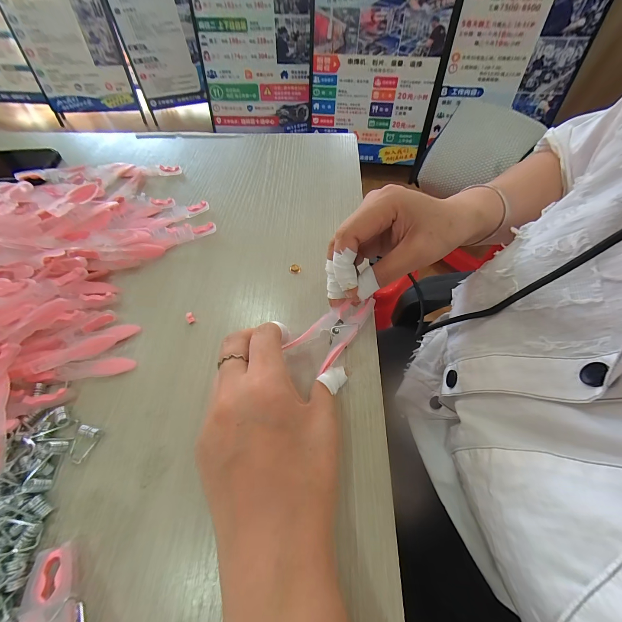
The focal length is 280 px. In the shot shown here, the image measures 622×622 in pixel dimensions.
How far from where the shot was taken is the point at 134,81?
6.082 feet

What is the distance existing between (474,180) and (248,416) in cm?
104.1

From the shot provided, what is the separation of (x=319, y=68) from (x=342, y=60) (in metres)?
0.104

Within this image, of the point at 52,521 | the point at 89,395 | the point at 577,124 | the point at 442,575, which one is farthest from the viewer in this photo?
the point at 442,575

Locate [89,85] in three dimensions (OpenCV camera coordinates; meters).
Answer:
(-1.440, -1.466, 1.793)

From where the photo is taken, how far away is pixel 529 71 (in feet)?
3.932

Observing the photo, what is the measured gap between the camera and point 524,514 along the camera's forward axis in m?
0.144

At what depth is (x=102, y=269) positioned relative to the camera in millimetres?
273

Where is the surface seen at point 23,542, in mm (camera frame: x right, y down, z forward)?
(-167, 135, 160)

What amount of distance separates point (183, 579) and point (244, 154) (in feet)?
1.467

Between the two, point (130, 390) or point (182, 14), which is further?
point (182, 14)

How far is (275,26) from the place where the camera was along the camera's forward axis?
1.347m

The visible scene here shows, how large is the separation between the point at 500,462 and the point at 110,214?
1.361ft

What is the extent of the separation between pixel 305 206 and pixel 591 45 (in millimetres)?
1736

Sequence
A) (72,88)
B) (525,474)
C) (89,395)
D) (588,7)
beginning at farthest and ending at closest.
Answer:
(72,88) > (588,7) > (89,395) > (525,474)

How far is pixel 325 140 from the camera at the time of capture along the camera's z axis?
409 mm

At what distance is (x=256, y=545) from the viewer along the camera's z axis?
119mm

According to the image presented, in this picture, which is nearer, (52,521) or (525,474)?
(525,474)

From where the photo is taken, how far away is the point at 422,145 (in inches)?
55.13

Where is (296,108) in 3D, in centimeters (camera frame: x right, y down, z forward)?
(-7.7, -110.9, 151.3)

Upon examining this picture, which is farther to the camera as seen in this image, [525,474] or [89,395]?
[89,395]

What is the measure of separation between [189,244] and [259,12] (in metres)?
1.708

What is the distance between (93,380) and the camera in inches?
8.67
